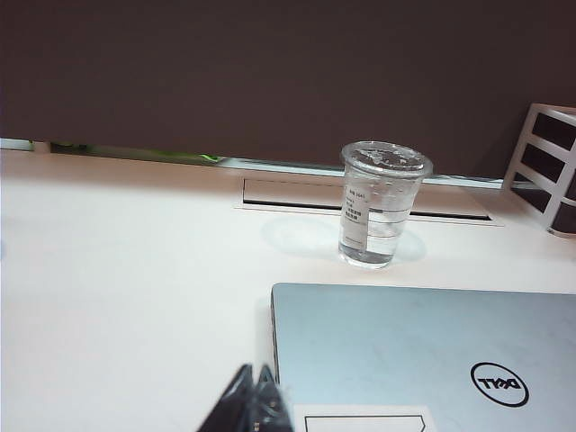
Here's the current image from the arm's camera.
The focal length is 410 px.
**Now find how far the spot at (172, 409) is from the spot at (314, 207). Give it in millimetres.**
361

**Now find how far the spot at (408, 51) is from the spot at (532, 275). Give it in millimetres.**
356

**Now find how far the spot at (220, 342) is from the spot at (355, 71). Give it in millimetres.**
456

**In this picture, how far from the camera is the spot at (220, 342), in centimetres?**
32.9

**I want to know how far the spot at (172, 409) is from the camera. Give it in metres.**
0.270

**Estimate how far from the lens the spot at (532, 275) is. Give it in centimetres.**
48.4

